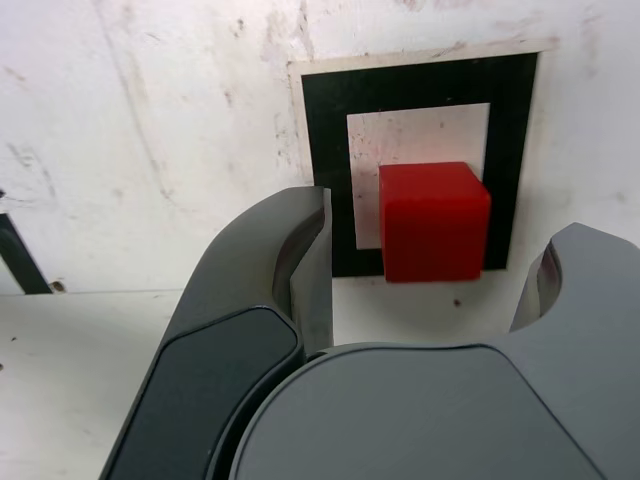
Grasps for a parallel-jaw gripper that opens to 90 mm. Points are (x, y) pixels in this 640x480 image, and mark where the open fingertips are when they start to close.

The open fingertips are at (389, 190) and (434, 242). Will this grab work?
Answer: No

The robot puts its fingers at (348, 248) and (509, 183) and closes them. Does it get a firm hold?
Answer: Yes

